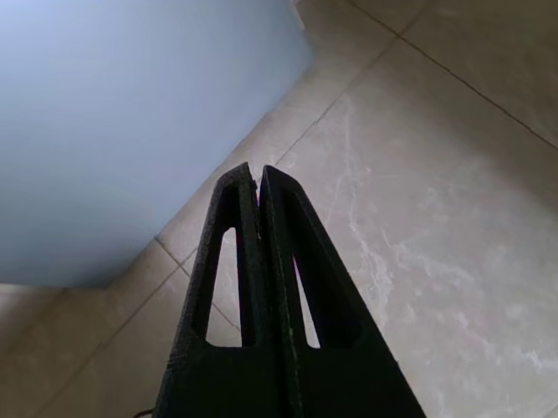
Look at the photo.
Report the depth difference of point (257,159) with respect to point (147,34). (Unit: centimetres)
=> roughly 41.8cm
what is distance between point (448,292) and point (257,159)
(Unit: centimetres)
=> roughly 41.9cm
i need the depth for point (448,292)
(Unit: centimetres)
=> roughly 94.4cm
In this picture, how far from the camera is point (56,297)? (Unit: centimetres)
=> roughly 109.5cm
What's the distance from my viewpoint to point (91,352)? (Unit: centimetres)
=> roughly 106.8cm
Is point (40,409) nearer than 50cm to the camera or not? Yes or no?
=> no
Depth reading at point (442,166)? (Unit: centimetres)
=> roughly 98.2cm
